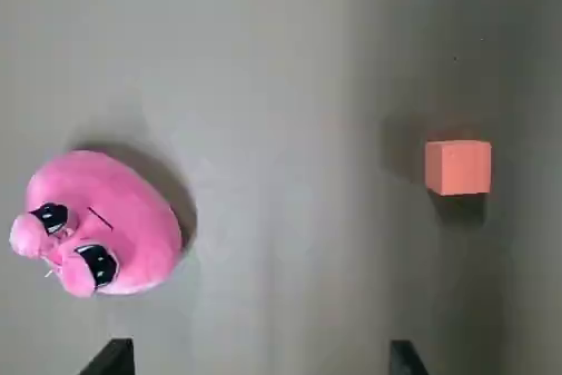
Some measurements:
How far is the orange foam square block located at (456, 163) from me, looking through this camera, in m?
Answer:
About 0.518 metres
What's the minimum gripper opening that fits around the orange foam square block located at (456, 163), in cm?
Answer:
About 7.7 centimetres
